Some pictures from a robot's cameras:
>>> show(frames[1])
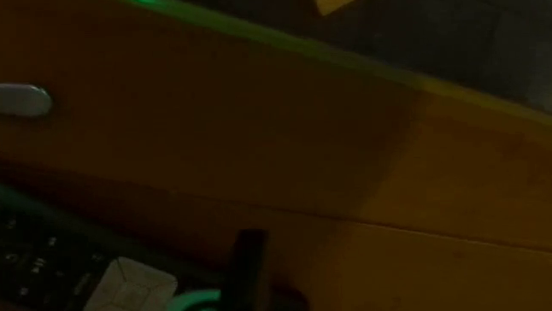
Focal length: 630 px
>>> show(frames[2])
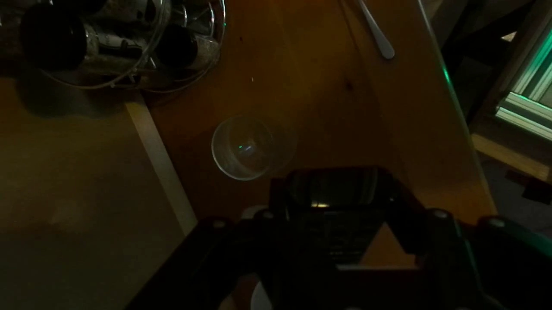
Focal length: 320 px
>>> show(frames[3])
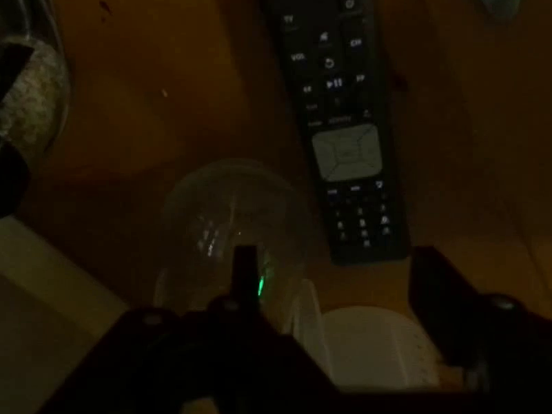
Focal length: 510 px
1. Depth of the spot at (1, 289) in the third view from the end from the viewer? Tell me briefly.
Approximately 0.270 m.
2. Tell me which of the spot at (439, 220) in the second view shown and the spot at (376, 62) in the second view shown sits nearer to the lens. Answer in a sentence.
I'd say the spot at (439, 220) in the second view shown.
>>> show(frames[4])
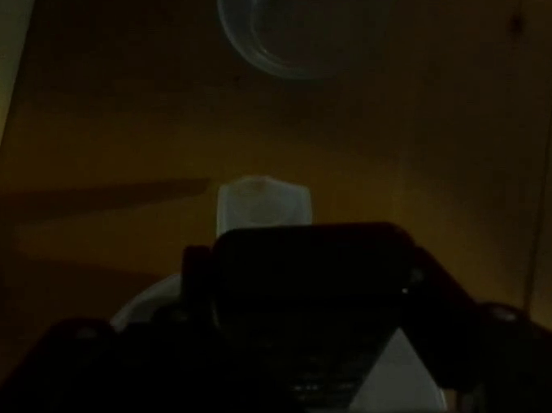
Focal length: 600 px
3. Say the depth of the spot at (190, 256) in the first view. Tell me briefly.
Around 0.324 m.
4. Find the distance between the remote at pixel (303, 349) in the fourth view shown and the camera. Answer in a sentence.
It's 0.163 m away.
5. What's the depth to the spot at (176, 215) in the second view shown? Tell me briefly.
0.459 m.
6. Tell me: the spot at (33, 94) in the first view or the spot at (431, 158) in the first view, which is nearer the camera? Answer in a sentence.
The spot at (33, 94) in the first view is closer.
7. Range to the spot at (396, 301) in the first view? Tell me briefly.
0.377 m, roughly.
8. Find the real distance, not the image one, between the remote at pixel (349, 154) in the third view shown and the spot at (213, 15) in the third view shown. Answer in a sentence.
I'd say 0.099 m.
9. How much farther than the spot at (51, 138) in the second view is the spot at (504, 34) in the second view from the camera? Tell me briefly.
Approximately 0.425 m.
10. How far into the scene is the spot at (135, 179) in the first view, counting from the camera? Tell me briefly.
0.302 m.
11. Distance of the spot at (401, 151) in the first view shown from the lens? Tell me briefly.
Maybe 0.344 m.
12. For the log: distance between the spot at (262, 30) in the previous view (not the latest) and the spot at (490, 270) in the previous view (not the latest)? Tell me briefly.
About 0.237 m apart.
